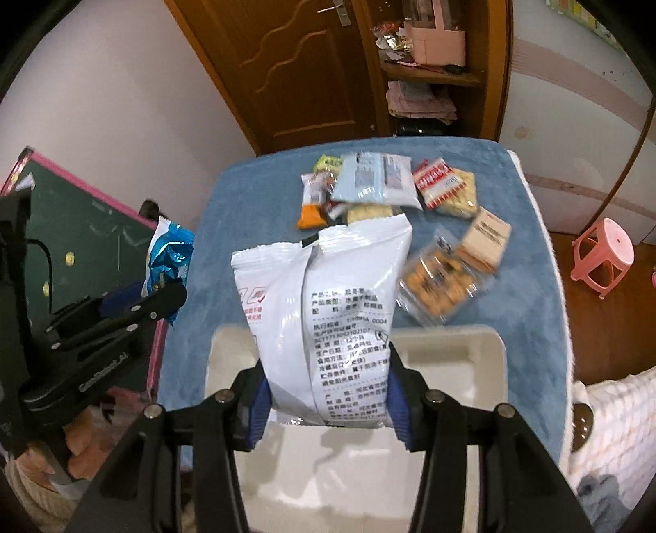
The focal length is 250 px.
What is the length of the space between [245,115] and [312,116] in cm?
42.8

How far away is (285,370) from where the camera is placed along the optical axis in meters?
0.097

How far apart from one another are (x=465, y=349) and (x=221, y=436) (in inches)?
10.80

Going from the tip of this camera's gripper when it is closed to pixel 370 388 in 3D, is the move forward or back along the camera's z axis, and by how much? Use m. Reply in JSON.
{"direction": "back", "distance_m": 0.031}

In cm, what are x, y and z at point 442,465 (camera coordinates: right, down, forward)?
(2.9, 4.7, 4.7)

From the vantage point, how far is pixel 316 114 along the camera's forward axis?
1.259 metres

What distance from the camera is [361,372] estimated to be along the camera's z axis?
9.9cm

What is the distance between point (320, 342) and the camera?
0.100 metres

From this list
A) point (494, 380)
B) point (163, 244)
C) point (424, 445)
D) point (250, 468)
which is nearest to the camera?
point (424, 445)

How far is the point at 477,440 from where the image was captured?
0.206ft

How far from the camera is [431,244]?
1.009ft

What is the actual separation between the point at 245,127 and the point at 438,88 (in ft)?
3.899

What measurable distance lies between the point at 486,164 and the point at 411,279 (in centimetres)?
31.5

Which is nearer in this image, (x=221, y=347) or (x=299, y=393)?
(x=299, y=393)

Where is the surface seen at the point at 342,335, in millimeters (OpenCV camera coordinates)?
(6, 22, 101)

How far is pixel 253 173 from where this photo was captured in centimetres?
51.6

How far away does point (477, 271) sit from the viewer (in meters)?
0.280

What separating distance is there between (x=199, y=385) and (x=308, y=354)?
34.8 cm

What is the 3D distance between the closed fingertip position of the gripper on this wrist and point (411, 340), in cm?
14.8

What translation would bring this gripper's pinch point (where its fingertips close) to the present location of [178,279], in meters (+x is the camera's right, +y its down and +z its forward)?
(-0.110, -0.039, 0.030)

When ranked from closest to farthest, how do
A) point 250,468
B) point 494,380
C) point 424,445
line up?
point 424,445, point 494,380, point 250,468

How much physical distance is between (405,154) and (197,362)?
1.763 ft

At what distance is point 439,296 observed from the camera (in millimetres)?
280

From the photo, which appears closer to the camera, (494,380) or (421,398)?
(421,398)

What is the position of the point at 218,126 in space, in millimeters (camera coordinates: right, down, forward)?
(-641, -907, 1150)

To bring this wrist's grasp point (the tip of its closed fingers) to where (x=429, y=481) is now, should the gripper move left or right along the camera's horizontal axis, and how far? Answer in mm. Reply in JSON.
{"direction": "right", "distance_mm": 24}
